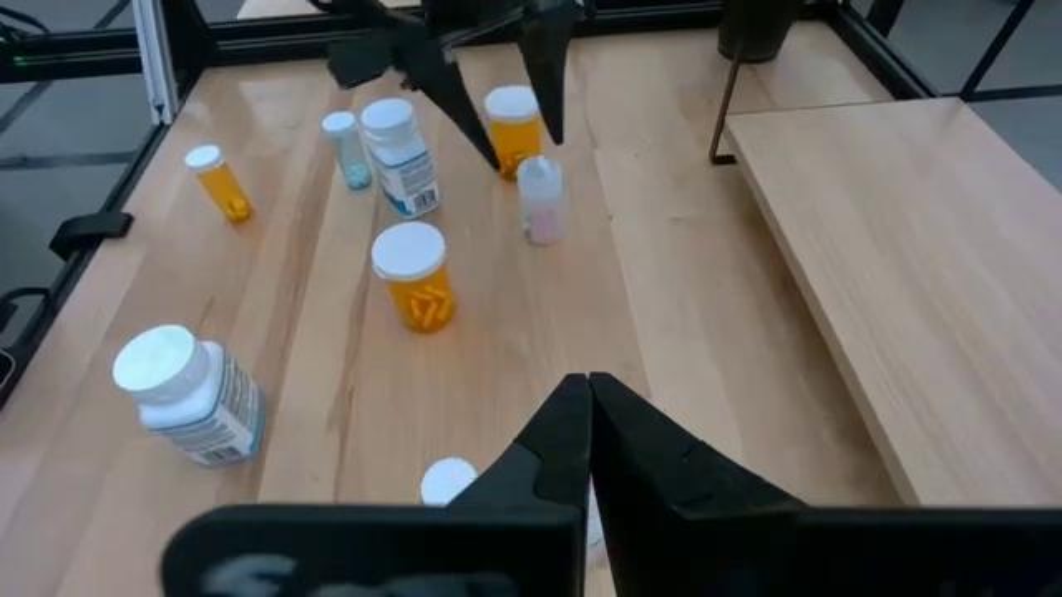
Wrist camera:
[request] If the items were listed from top to bottom as they appear in the image, would the bottle at column 186, row 382 come before the white cap at column 410, row 242?
[reply] No.
[request] If the bottle at column 186, row 382 is towed to the left on screen, is it being pulled toward the white cap at column 410, row 242?
[reply] No.
[request] Would pushing the bottle at column 186, row 382 to the left, as seen from the camera, move it toward the white cap at column 410, row 242?
[reply] No.
